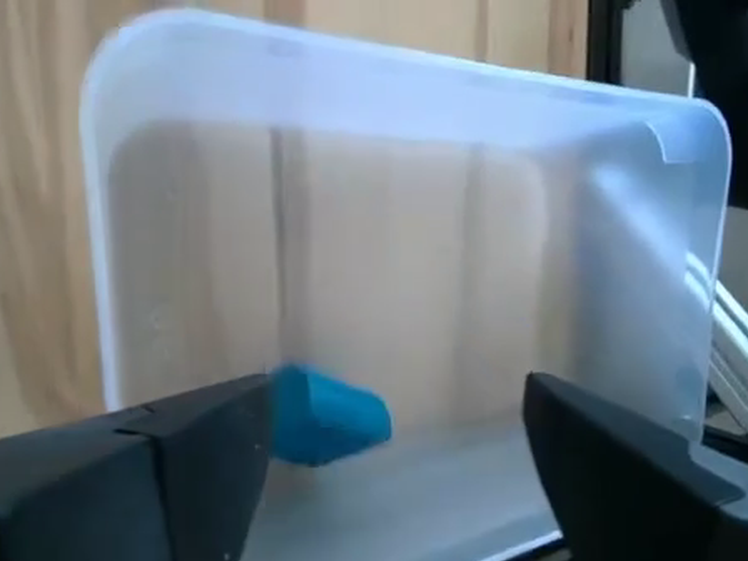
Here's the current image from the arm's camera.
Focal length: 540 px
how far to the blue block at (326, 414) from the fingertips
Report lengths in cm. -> 6.2cm
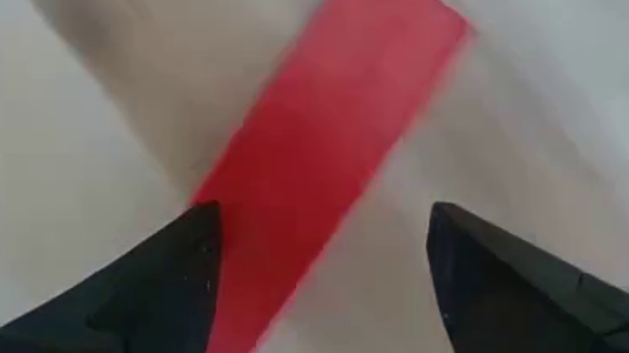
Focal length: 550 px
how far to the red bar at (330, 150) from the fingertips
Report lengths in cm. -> 1.6cm
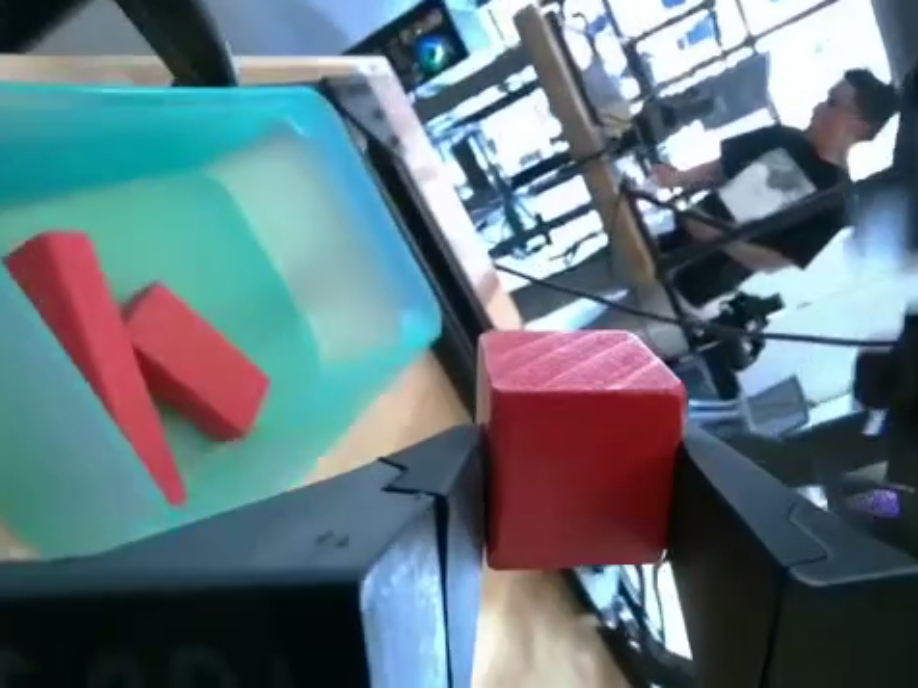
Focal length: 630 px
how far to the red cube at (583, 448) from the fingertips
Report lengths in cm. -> 1.8cm
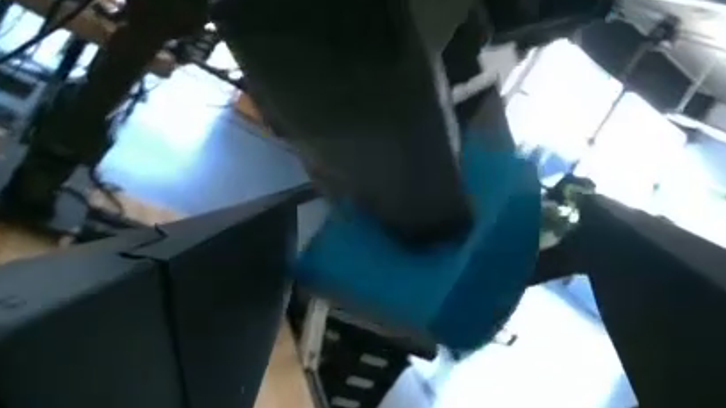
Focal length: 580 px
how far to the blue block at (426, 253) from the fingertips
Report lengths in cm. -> 1.1cm
